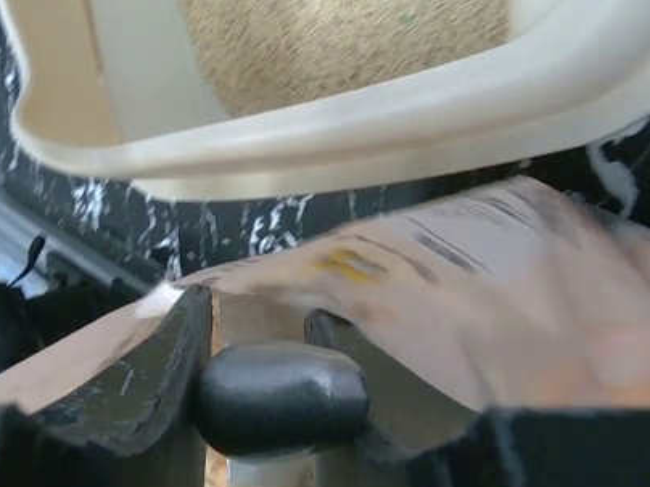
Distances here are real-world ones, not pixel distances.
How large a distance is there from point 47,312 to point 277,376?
22.42 inches

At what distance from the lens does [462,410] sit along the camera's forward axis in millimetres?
81

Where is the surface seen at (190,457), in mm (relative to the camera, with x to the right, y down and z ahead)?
(-21, 33, 96)

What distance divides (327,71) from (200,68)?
0.124 m

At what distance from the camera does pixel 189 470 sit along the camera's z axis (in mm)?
94

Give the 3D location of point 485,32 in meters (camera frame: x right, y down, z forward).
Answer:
(0.077, -0.102, 0.307)

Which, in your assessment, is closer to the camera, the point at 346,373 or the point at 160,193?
the point at 346,373

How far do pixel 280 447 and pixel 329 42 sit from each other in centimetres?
30.6

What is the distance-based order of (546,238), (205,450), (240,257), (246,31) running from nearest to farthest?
1. (205,450)
2. (546,238)
3. (246,31)
4. (240,257)

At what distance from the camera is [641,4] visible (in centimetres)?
18.4

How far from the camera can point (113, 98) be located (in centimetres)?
39.8

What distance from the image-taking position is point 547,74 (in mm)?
204

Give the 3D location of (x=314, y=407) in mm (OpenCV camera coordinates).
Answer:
(-2, 22, 85)

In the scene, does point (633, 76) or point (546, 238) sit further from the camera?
point (546, 238)

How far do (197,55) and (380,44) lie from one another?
0.532ft

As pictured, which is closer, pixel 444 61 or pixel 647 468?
pixel 647 468

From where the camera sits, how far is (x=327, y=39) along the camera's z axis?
0.357m

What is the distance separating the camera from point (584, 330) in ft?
0.713

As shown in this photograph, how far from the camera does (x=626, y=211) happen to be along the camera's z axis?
293mm

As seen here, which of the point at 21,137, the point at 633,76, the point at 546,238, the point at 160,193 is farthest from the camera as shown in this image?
the point at 160,193

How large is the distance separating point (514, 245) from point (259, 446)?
158 mm

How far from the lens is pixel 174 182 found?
1.152ft

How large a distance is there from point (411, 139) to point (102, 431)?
0.627 ft
